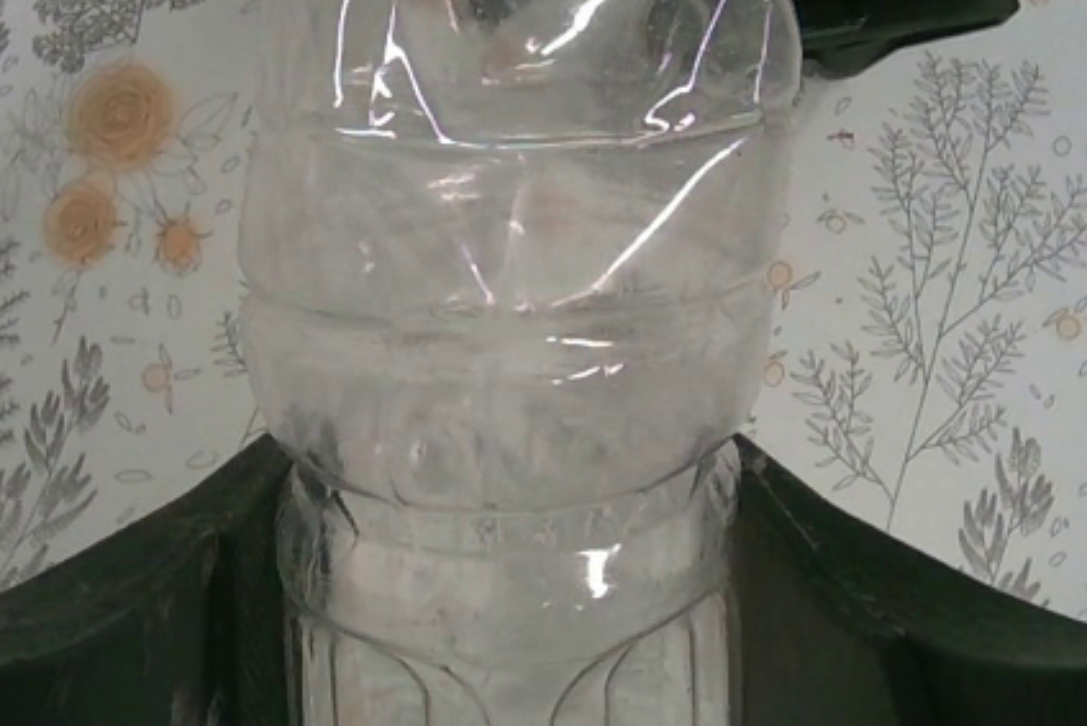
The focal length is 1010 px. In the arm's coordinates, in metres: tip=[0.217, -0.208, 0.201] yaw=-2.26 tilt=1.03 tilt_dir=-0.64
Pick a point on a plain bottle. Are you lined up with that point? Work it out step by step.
Plain bottle: pixel (516, 342)
Where the gripper would land if lowered vertically: (513, 441)
Error right in the picture: about 0.005 m
Error up in the picture: about 0.008 m
Picture right, in the arm's axes = (cos(yaw), sin(yaw)) = (cos(-2.26), sin(-2.26)) = (-0.636, -0.772)
Picture up, in the arm's axes = (-sin(yaw), cos(yaw)) = (0.772, -0.636)
Move = error right * picture right + error up * picture up = 0.005 * (-0.636, -0.772) + 0.008 * (0.772, -0.636) = (0.003, -0.009) m
New position = tip + move = (0.217, -0.208) + (0.003, -0.009) = (0.220, -0.217) m
Length of the move = sqrt(0.003^2 + (-0.009)^2) = 0.009 m
Lined up (within 0.02 m)? 0.009 < 0.02, so yes
